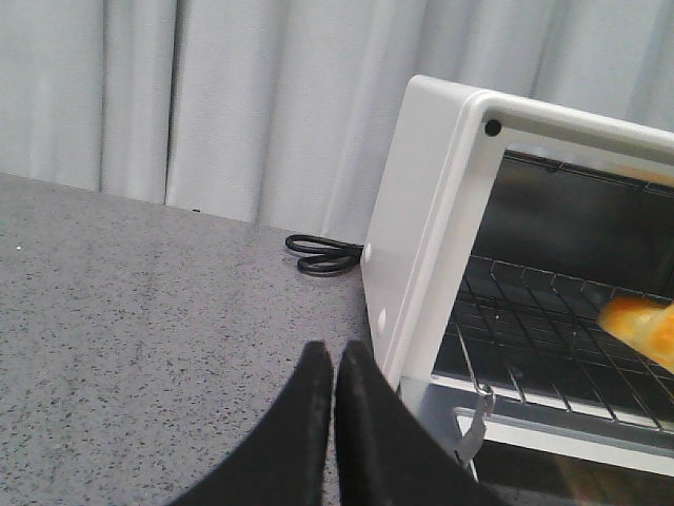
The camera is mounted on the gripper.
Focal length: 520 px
**How far is pixel (321, 426) from me, looking through this camera? Give it in centimetres. Roughly is fine. Return JSON.**
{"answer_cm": 8}

**For this photo, is pixel (133, 152) or pixel (196, 326) closer to the camera? Return JSON.**
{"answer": "pixel (196, 326)"}

**Which object, pixel (625, 435) or pixel (111, 106), has more distance to the camera? Return JSON.**
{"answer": "pixel (111, 106)"}

**Does the camera see pixel (256, 75) at a greater distance than pixel (670, 438)? Return JSON.**
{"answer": true}

**How far from pixel (321, 426) is pixel (111, 106)? Give it in centimetres. Roughly is fine. Return JSON.**
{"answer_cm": 58}

